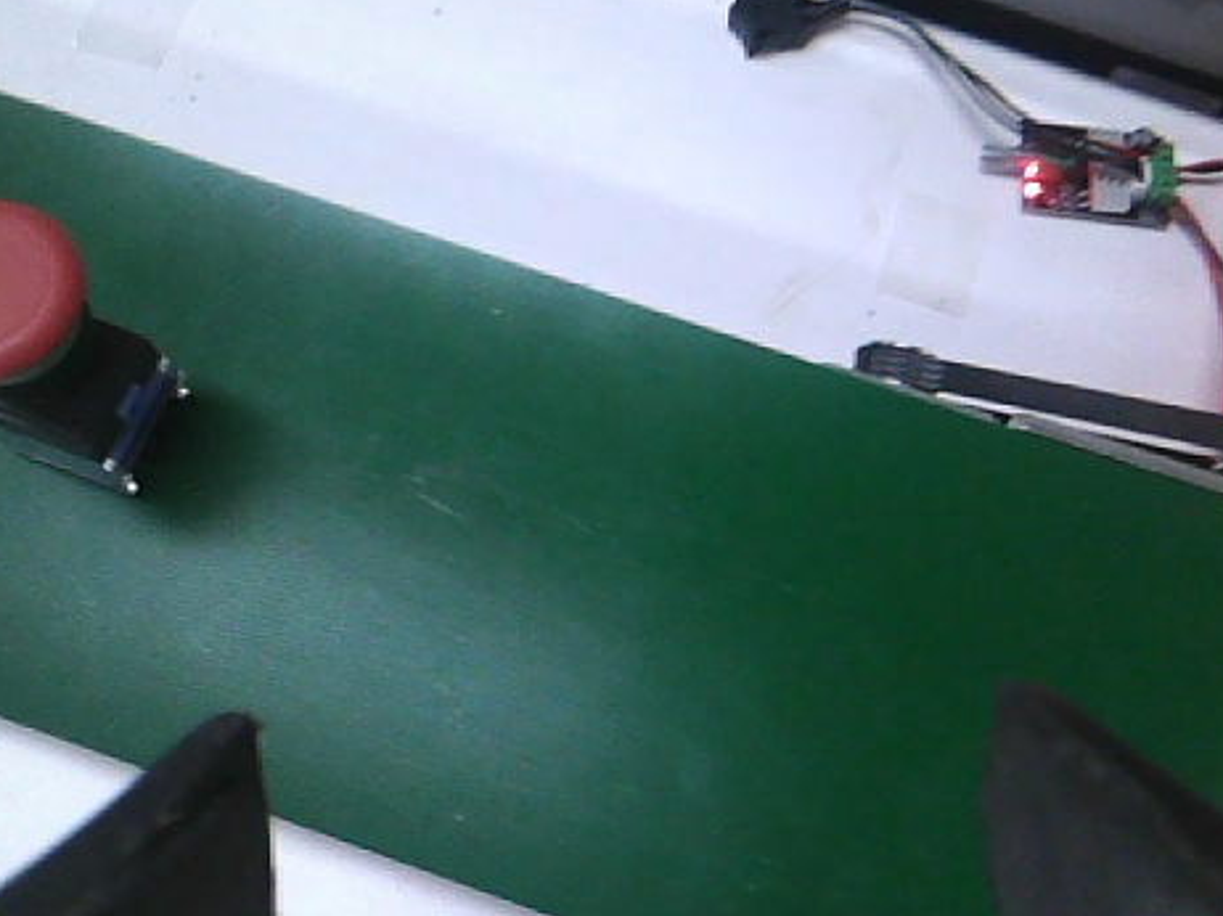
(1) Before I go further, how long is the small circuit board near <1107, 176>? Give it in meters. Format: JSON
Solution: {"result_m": 0.061}
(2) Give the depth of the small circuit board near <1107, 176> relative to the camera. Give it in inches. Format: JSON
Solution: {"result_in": 16.8}
